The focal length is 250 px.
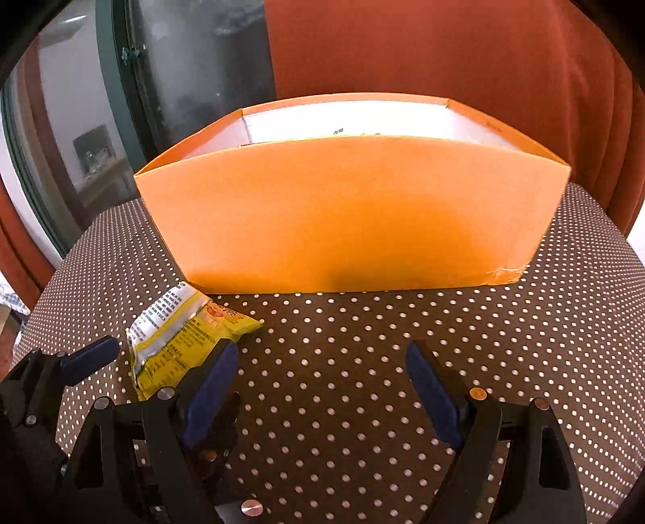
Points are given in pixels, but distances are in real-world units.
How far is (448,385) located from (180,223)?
0.525 feet

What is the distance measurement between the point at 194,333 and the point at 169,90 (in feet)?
1.96

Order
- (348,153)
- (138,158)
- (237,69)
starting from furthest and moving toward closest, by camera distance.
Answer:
1. (138,158)
2. (237,69)
3. (348,153)

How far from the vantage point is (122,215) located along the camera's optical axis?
0.35 m

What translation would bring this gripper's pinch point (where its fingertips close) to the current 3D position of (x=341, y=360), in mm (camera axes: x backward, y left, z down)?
(-16, -11, 16)

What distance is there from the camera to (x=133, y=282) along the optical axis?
21.4cm

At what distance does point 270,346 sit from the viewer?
0.515ft

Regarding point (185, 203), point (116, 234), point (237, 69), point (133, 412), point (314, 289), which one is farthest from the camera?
point (237, 69)

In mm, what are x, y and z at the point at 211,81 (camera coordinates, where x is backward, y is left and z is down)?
(-392, 243, -430)

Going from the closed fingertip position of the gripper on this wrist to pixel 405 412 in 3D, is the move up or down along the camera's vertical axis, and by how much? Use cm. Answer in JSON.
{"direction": "down", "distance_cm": 4.0}

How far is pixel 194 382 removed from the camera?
76 millimetres

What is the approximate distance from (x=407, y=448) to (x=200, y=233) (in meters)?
0.17

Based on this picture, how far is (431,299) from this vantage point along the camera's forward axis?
0.17m

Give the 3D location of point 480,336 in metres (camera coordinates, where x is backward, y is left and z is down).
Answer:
(-0.142, -0.108, 0.042)

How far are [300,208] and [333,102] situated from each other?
0.23m

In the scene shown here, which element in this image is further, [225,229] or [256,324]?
[256,324]

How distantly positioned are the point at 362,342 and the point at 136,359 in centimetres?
15.6

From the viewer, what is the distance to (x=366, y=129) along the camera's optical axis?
0.928 ft

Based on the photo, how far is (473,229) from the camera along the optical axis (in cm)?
13.0

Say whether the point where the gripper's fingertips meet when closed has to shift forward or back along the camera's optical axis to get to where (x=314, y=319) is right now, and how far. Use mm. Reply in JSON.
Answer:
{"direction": "forward", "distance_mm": 39}

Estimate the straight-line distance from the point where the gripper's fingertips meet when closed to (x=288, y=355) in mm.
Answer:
34

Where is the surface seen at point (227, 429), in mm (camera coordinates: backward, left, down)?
(-94, 43, 71)

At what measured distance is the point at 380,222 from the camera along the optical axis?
0.13 metres

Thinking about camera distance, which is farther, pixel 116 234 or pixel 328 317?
pixel 116 234

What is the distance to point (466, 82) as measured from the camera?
242 millimetres

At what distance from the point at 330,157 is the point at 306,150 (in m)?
0.01

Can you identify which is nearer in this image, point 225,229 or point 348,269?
point 225,229
